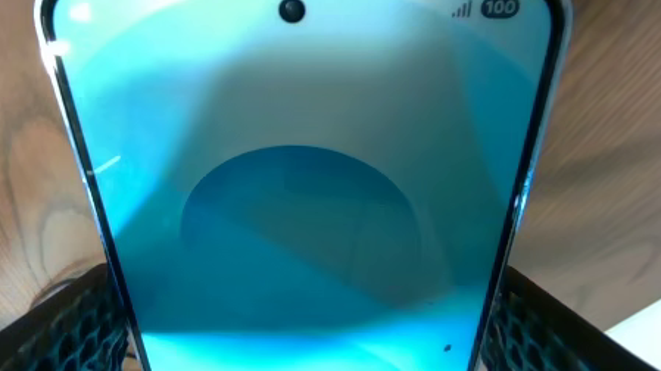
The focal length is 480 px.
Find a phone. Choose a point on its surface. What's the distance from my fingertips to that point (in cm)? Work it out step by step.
Where the fingertips would meet: pixel (293, 296), depth ≈ 9.5 cm
Phone: pixel (305, 102), depth ≈ 7.0 cm
Forward = object depth − fingertip depth = 7.0 − 9.5 = -2.5 cm
Right of the fingertips ≈ 0.2 cm
Down from the fingertips ≈ -3.7 cm
Straight-line distance = √(forward² + right² + down²) = √((-2.5)² + 0.2² + (-3.7)²) = 4.5 cm
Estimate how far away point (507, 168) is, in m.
0.073
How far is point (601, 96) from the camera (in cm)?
26.8
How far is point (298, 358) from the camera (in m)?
0.099
